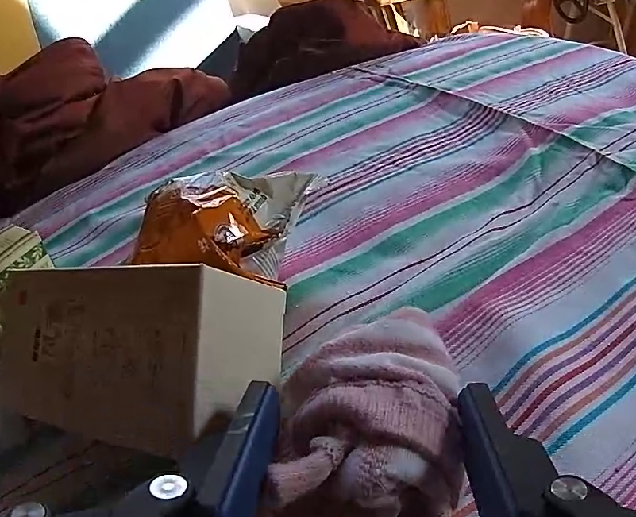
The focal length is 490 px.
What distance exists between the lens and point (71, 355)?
0.443 feet

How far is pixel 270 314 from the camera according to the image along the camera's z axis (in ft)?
0.49

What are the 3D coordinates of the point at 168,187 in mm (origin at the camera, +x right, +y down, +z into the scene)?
(-65, -31, 205)

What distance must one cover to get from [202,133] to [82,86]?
0.425 feet

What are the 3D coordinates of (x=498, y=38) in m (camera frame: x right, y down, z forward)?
(0.186, -0.235, 0.456)

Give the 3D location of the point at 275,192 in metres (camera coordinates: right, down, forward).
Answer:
(-0.019, -0.029, 0.212)

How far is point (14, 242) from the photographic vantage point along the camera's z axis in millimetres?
173

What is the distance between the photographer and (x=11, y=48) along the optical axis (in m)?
0.75

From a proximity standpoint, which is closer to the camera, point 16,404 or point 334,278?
point 16,404

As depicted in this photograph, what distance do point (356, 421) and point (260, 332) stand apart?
4.9cm

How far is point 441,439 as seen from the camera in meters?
0.10

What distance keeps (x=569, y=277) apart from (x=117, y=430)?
175 millimetres

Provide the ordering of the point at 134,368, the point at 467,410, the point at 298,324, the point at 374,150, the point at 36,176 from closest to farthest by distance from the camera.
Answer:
1. the point at 467,410
2. the point at 134,368
3. the point at 298,324
4. the point at 374,150
5. the point at 36,176

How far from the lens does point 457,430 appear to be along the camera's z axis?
10.8 cm

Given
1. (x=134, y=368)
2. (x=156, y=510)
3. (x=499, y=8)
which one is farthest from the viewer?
(x=499, y=8)

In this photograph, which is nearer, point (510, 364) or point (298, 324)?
point (510, 364)

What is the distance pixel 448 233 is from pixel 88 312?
0.16m

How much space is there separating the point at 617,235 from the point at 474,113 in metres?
0.16

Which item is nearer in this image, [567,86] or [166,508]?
[166,508]

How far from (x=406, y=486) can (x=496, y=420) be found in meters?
0.03

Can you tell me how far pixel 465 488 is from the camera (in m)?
0.12

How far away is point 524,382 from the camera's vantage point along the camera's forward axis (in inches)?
5.90

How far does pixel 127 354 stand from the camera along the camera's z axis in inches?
4.98
